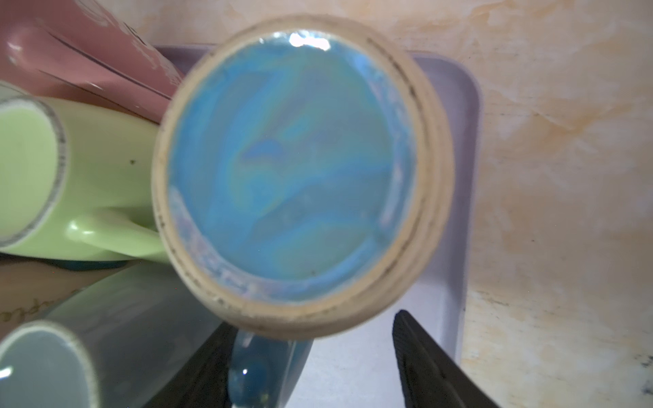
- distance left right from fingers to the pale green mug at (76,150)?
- Left 9.2 centimeters.
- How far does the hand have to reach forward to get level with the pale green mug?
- 2.1 centimeters.
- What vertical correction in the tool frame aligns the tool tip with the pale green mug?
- Up 6.4 centimeters.
